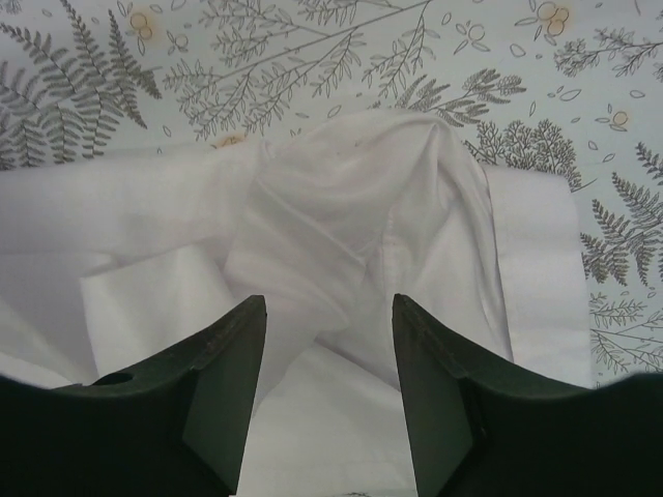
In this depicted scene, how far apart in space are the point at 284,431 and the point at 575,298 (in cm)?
20.9

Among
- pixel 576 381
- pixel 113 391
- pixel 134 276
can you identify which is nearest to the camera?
pixel 113 391

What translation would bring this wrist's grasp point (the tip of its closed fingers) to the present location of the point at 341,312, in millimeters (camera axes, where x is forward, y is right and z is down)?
(85, 7, 15)

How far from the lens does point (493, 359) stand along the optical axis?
88 mm

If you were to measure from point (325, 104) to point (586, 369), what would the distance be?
22.4cm

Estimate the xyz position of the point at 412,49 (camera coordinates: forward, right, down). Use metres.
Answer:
(0.217, 0.043, -0.110)

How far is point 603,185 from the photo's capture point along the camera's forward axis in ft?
0.77

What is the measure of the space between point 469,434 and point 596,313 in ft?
0.80

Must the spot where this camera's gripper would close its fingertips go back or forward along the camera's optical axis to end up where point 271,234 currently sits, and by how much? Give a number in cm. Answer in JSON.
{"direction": "forward", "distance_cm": 6.4}

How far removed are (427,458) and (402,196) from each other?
140 millimetres

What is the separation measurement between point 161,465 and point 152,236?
0.20 m

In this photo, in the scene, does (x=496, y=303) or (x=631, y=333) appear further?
(x=631, y=333)

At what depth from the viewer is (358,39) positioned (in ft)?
0.71

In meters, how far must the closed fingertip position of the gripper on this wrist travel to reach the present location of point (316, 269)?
0.07

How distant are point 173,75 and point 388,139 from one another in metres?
0.13

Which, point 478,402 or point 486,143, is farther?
point 486,143

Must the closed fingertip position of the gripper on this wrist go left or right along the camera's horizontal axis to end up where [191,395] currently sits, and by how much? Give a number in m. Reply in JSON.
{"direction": "left", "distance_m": 0.024}

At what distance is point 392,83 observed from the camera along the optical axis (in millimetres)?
222

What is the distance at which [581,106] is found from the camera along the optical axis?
0.22 meters

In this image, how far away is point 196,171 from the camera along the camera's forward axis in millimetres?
230

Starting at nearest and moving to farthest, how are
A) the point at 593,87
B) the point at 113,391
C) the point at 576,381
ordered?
the point at 113,391 → the point at 593,87 → the point at 576,381

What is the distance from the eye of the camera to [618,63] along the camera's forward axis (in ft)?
0.71

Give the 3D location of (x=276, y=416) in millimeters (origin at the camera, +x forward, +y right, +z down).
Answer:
(284, -39, 115)

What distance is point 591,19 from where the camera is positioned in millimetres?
211

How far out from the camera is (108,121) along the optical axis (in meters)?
0.23

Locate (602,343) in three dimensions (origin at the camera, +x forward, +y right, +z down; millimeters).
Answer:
(266, 179, 60)
